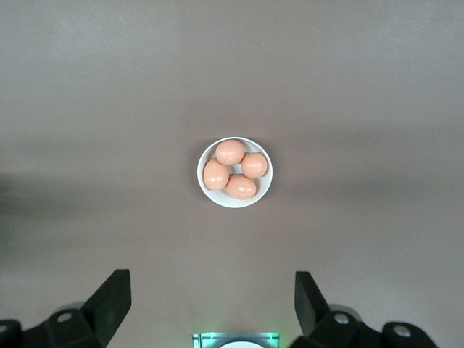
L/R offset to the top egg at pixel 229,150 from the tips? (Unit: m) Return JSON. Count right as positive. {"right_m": 0.007}
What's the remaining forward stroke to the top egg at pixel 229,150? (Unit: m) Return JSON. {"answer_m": 0.275}
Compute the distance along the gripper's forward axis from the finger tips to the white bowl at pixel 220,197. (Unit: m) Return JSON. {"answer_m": 0.306}
